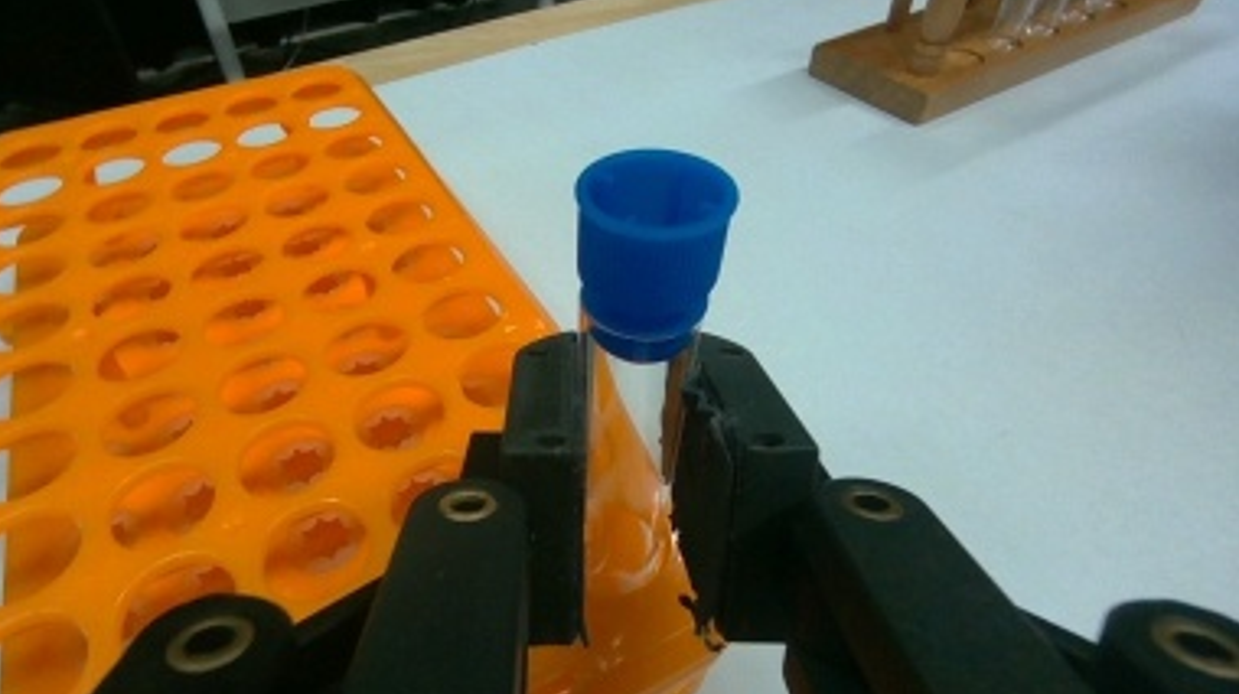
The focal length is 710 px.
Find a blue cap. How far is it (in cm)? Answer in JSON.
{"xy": [660, 197], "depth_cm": 7.1}
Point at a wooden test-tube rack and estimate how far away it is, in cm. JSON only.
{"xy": [917, 70], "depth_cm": 31.8}
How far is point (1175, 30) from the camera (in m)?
0.382
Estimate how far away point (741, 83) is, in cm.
35.2
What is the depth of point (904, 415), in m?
0.201
